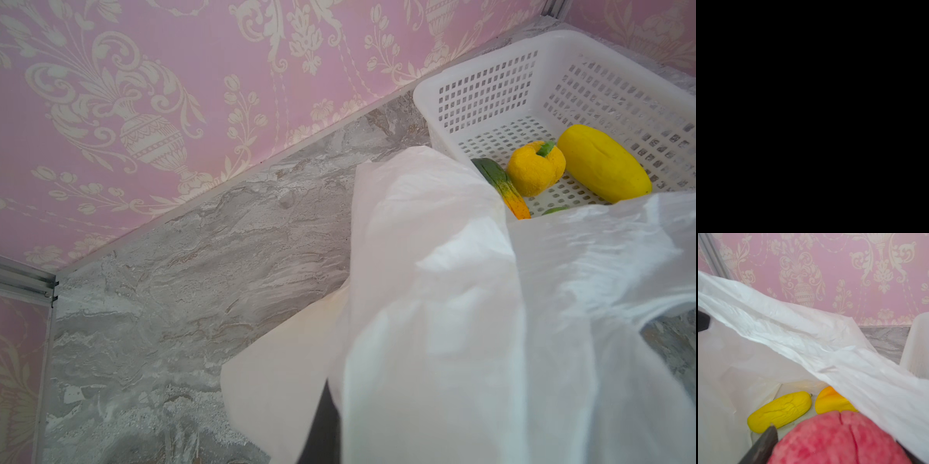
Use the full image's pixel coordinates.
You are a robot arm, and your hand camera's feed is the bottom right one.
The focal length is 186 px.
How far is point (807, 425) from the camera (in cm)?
7.5
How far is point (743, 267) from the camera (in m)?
0.696
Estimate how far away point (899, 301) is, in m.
0.573
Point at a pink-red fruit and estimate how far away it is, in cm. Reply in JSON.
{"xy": [837, 457], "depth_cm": 6.3}
